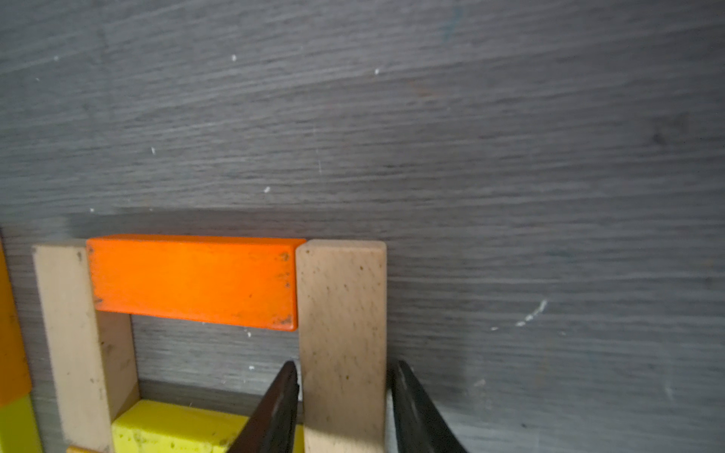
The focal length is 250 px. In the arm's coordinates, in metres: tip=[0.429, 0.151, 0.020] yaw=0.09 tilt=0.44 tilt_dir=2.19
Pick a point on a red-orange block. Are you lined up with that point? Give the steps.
Red-orange block: at (207, 279)
Going straight down, the gripper lands at: (352, 372)
Offset right in the picture ≈ -0.050 m
Offset up in the picture ≈ 0.034 m
Picture right, in the arm's axes = (cos(yaw), sin(yaw)) = (cos(0.09), sin(0.09)) = (0.996, 0.090)
Picture up, in the arm's axes = (-sin(yaw), cos(yaw)) = (-0.090, 0.996)
Move = offset right · picture right + offset up · picture up = -0.050 · (0.996, 0.090) + 0.034 · (-0.090, 0.996) = (-0.053, 0.029) m
Goal = tip + move = (0.429, 0.151) + (-0.053, 0.029) = (0.376, 0.180) m
Distance to move = √((-0.053)² + 0.029²) = 0.060 m
Lined up (within 0.02 m)? 0.060 ≥ 0.02, so no
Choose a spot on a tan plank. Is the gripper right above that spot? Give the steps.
Tan plank: at (341, 268)
Going straight down, the gripper lands at: (352, 372)
Offset right in the picture ≈ 0.000 m
Offset up in the picture ≈ 0.040 m
Picture right, in the arm's axes = (cos(yaw), sin(yaw)) = (cos(0.09), sin(0.09)) = (0.996, 0.090)
Picture up, in the arm's axes = (-sin(yaw), cos(yaw)) = (-0.090, 0.996)
Move = offset right · picture right + offset up · picture up = 0.000 · (0.996, 0.090) + 0.040 · (-0.090, 0.996) = (-0.004, 0.040) m
Goal = tip + move = (0.429, 0.151) + (-0.004, 0.040) = (0.425, 0.191) m
Distance to move = √((-0.004)² + 0.040²) = 0.040 m
Lined up (within 0.02 m)? 0.040 ≥ 0.02, so no
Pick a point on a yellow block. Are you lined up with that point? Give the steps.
Yellow block: at (157, 427)
Going straight down, the gripper lands at: (352, 372)
Offset right in the picture ≈ -0.083 m
Offset up in the picture ≈ -0.031 m
Picture right, in the arm's axes = (cos(yaw), sin(yaw)) = (cos(0.09), sin(0.09)) = (0.996, 0.090)
Picture up, in the arm's axes = (-sin(yaw), cos(yaw)) = (-0.090, 0.996)
Move = offset right · picture right + offset up · picture up = -0.083 · (0.996, 0.090) + (-0.031) · (-0.090, 0.996) = (-0.080, -0.038) m
Goal = tip + move = (0.429, 0.151) + (-0.080, -0.038) = (0.349, 0.113) m
Distance to move = √((-0.080)² + (-0.038)²) = 0.089 m
Lined up (within 0.02 m)? 0.089 ≥ 0.02, so no
